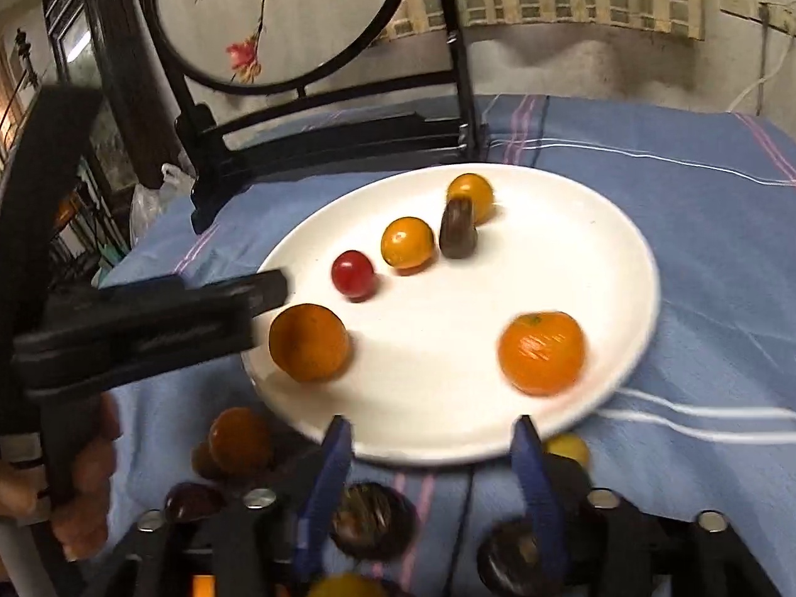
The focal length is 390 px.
### Compare the dark wooden stand with the plate: which one is closer to the camera? Return JSON.
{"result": "plate"}

### will need to grip the red cherry tomato, how wide is it
Report lengths in cm. Return JSON.
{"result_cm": 2.8}

### How wide is the mandarin, so I know how far to open the claw (cm)? Return JSON.
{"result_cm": 4.1}

### Based on this photo, what's the distance between the dark brown fruit near (x=458, y=229) and the plate near (x=614, y=251) (cm)? Return JSON.
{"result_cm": 10.2}

### The blue striped cloth vs the mandarin, which is nearer the lens? Return JSON.
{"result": "mandarin"}

